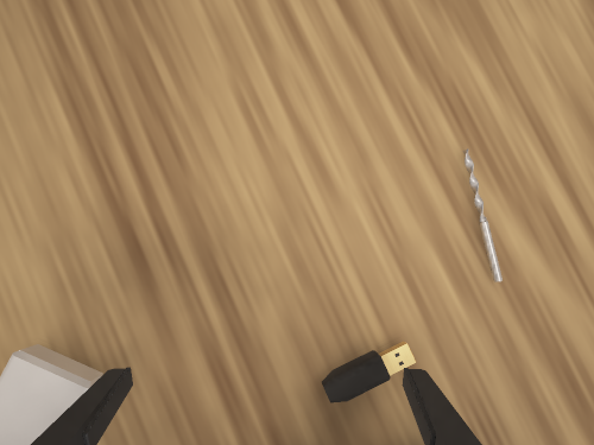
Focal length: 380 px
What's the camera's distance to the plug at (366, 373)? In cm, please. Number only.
14.3
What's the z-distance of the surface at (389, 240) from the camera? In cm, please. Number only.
16.2
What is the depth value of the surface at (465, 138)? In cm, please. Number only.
16.9
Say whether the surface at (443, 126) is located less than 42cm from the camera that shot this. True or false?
True
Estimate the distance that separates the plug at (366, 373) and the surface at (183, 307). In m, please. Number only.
0.076
